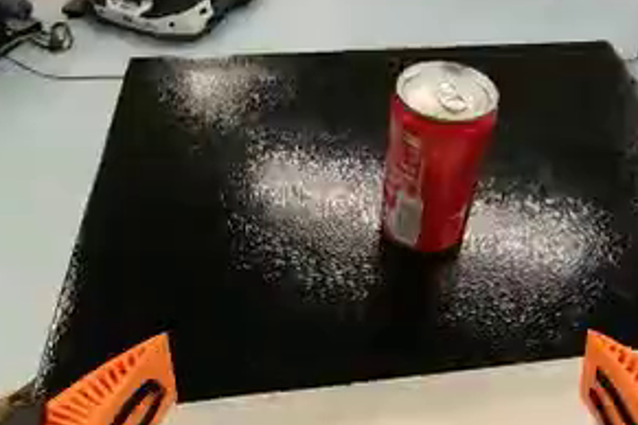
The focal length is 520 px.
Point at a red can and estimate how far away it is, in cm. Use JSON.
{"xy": [439, 156], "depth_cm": 27.8}
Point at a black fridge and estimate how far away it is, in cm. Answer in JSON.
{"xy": [224, 224], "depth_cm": 34.2}
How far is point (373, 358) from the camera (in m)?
0.283
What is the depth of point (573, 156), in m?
0.406
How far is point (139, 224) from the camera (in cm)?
33.9
